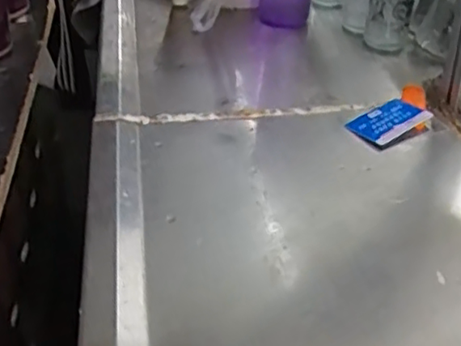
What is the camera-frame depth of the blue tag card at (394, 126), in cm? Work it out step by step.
Opposite edges: (345, 126), (432, 115)
Actual size parallel to the image plane ≈ 9.5 cm
Size in pixels = √((432 - 345)² + (126 - 115)²) = 88 px
Focal length ≈ 630 px
Distance from the camera = focal length × actual size / size in pixels = 630 × 9.5 / 88 = 68.0 cm
